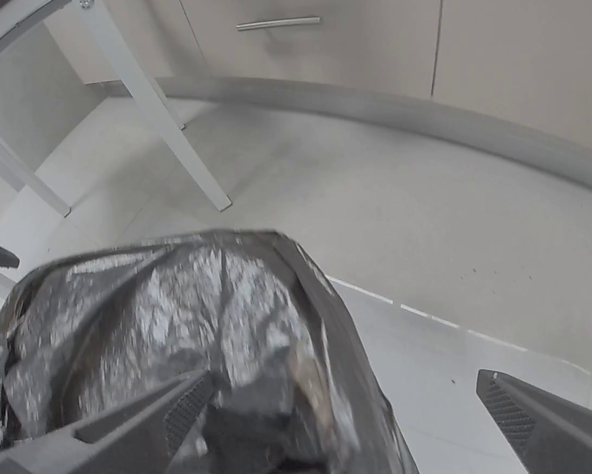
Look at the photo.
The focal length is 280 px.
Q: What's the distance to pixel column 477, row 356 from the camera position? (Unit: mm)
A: Pixel column 477, row 356 sits about 272 mm away.
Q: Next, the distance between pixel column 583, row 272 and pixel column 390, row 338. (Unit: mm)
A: I get 306 mm.
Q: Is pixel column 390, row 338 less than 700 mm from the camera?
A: yes
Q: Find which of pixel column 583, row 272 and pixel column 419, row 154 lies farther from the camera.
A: Pixel column 419, row 154 is further away.
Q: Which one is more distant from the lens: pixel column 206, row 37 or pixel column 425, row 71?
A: Pixel column 206, row 37 is deeper.
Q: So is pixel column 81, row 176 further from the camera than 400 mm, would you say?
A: yes
